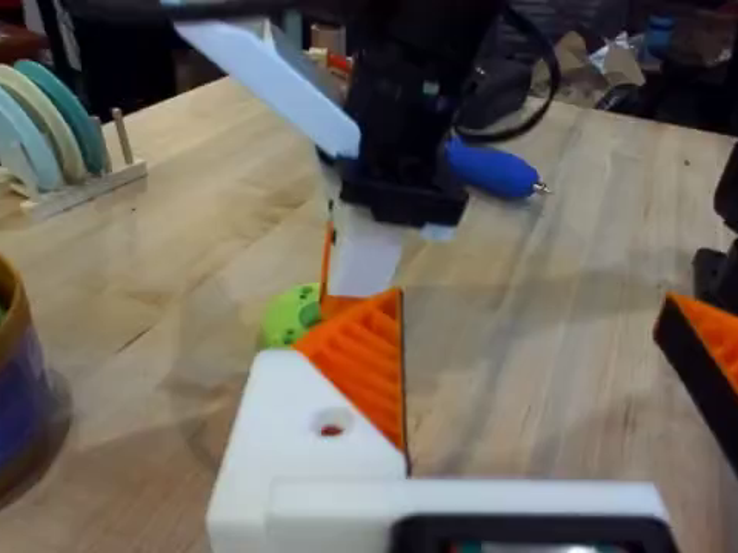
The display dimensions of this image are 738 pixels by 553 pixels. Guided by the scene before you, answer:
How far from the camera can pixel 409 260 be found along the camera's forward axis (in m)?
0.510

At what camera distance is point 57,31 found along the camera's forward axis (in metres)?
2.442

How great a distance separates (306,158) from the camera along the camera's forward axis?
67.2cm

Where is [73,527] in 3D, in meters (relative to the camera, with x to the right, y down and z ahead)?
(-0.152, 0.129, 0.296)

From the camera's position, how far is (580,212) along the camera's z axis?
23.67 inches

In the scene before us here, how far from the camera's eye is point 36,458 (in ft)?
1.053

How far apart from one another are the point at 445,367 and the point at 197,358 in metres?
0.174

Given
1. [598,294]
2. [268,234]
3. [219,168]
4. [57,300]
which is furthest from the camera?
[219,168]

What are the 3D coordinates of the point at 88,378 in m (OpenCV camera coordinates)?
(-0.184, 0.067, 0.379)

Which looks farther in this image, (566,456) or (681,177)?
(681,177)

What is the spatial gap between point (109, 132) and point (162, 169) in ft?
0.416

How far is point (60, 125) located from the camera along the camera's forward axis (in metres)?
0.512

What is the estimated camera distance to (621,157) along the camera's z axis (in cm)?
73.2

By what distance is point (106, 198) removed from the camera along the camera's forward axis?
57.4 cm

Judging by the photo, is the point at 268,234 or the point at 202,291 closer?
the point at 202,291

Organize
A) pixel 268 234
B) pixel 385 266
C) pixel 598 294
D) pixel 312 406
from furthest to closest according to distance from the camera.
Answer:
pixel 268 234
pixel 598 294
pixel 385 266
pixel 312 406

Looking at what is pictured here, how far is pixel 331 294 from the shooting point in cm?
31.0

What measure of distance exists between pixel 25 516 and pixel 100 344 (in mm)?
130

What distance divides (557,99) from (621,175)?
0.858m

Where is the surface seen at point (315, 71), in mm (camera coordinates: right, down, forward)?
(-26, -101, 278)

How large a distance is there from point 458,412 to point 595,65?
4.729ft

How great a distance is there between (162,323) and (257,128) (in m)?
0.387
